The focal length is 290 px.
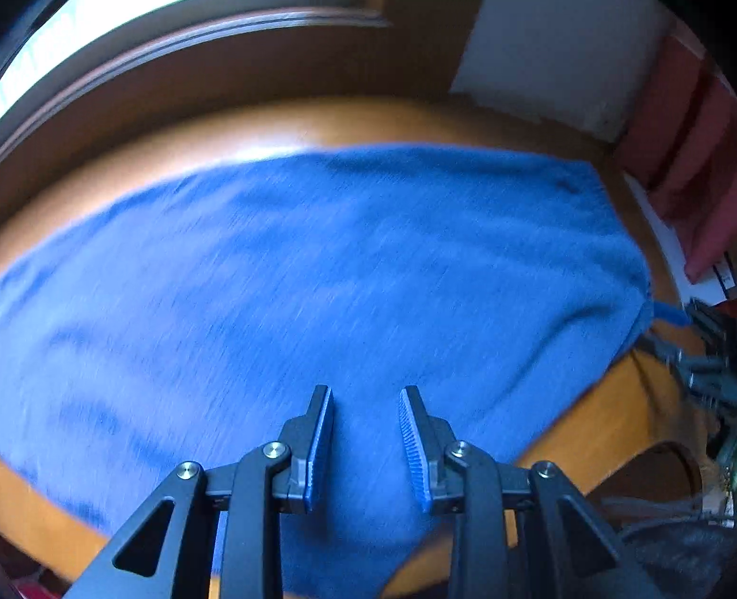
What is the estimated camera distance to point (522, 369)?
13.4 cm

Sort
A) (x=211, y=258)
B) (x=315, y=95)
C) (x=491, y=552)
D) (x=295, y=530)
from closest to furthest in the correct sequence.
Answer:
1. (x=491, y=552)
2. (x=295, y=530)
3. (x=211, y=258)
4. (x=315, y=95)

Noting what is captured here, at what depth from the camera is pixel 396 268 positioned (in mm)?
148

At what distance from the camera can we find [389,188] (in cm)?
16.8

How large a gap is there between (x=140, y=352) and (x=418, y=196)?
0.180 metres

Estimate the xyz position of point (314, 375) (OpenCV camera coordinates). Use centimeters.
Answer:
(-2.3, 3.3, 12.2)

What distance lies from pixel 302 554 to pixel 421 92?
37.9 centimetres

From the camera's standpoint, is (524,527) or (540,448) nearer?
(524,527)

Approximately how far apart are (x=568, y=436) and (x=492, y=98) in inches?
14.34

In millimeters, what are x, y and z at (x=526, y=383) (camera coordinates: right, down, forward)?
(82, 42, 132)

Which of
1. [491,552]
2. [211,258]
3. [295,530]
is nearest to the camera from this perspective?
[491,552]

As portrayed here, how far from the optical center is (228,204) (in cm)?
15.1

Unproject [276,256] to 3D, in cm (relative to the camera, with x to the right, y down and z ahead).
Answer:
(-4.6, -2.2, 14.2)

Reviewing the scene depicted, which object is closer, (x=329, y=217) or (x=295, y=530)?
(x=295, y=530)

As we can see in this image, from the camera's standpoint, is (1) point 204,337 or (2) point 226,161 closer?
(1) point 204,337

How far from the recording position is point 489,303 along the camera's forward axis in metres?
0.145

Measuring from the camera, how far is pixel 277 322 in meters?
0.129

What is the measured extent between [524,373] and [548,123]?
0.359 m

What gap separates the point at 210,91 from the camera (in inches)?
7.92

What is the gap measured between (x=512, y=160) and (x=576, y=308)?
0.125m

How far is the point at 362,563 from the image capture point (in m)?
0.092

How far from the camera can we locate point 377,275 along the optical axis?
0.477 feet

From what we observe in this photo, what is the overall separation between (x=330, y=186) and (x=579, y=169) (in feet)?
0.812
